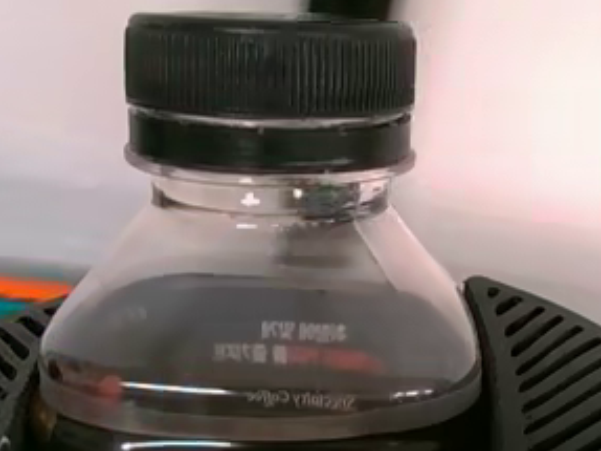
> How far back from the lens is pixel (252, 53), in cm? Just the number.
9.5
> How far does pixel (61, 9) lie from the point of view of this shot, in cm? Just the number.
41.4
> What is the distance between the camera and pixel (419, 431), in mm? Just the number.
91
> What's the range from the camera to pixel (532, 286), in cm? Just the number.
51.1
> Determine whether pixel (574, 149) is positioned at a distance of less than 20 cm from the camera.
no
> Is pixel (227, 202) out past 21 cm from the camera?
no
